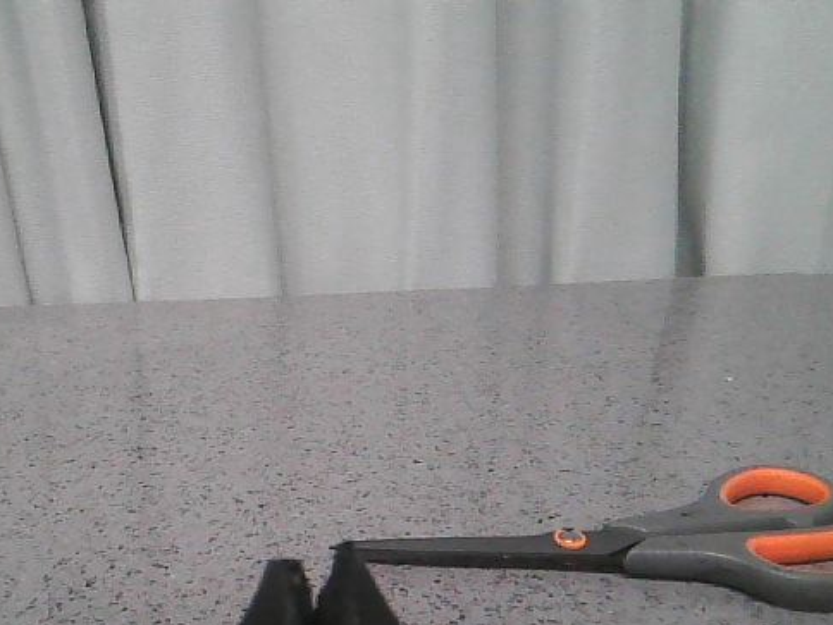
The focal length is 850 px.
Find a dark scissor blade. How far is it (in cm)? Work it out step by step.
Position in the image: (436, 551)
Opposite edges: (350, 550), (625, 550)
Size in pixels = 625 − 350 = 275 px
Physical size ≈ 9.2 cm
Depth = focal length × physical size ÷ size in pixels = 850 × 9.2 ÷ 275 = 28.4 cm
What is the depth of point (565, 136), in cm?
58.2
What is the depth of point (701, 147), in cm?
61.0
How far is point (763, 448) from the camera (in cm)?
36.8
